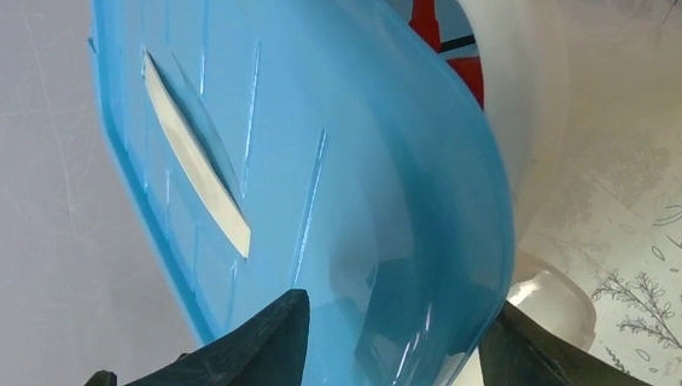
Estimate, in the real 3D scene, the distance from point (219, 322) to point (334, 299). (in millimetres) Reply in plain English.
My estimate is 135 mm.

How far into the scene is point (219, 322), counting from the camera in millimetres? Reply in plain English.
It's roughly 265 mm from the lens.

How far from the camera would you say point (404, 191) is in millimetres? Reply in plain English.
I'd estimate 116 mm.

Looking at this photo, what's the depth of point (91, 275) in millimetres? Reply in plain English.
The depth is 573 mm.

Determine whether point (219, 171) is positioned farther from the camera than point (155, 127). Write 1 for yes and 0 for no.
0

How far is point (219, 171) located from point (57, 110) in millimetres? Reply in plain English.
The distance is about 380 mm.

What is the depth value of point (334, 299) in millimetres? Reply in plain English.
I'd say 149 mm.

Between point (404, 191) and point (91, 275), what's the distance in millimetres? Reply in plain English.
The distance is about 542 mm.

